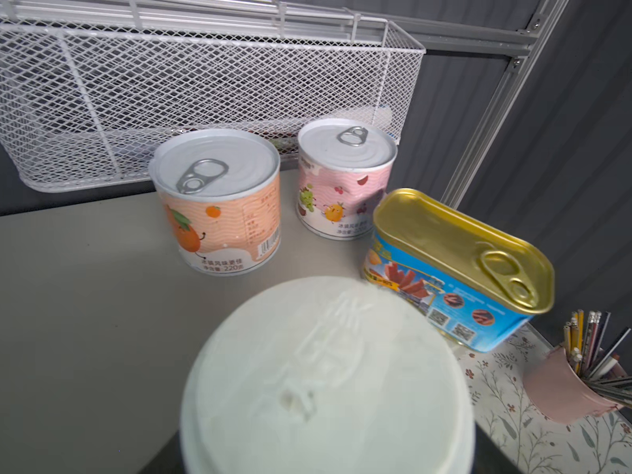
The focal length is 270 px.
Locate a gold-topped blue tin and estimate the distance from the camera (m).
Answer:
(459, 263), 0.142 m

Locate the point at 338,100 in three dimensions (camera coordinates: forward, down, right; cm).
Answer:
(28.1, -13.5, 2.5)

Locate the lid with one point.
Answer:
[326, 377]

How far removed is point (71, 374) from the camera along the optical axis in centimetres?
13.5

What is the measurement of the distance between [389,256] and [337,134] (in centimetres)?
10.3

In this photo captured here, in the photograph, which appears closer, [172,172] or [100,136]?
[172,172]

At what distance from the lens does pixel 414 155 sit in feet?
1.947

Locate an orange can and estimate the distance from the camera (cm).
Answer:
(218, 196), 14.4 cm

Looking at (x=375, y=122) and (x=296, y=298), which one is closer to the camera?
(x=296, y=298)

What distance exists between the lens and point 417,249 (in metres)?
0.146

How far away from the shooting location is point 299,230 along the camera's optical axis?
21.9 cm

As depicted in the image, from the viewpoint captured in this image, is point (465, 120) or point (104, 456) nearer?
point (104, 456)

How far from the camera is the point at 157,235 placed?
201 mm

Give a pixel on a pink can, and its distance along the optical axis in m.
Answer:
(347,176), 0.177 m

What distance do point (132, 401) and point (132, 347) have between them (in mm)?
27

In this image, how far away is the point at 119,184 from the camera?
0.241 meters

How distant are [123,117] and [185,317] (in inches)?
6.27

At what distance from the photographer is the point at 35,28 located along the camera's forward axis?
0.542 ft

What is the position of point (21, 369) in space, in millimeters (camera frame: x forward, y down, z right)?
(135, 60, -141)

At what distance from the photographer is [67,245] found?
0.614ft

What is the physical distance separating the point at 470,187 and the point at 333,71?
60.9 cm
